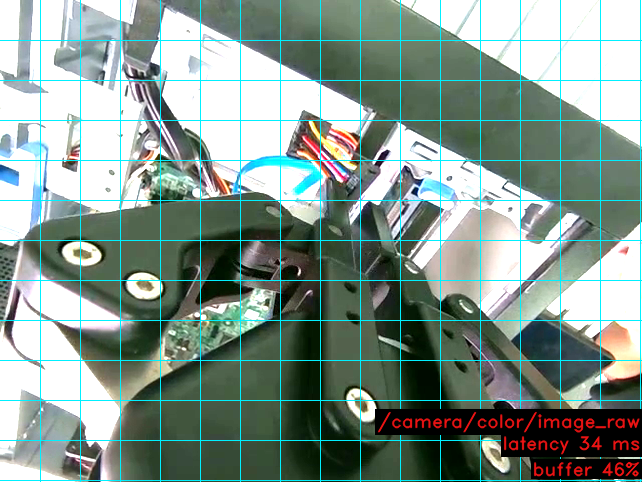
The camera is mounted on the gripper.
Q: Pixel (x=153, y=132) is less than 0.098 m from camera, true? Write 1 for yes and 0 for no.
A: 0
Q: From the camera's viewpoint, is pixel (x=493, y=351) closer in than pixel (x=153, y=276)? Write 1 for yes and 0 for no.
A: 0
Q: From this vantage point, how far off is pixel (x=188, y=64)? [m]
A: 0.252
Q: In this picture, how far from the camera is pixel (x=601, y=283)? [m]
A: 0.417
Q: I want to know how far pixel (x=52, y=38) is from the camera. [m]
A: 0.152
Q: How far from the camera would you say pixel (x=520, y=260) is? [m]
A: 0.201
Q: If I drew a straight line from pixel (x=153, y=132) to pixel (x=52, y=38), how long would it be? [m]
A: 0.069
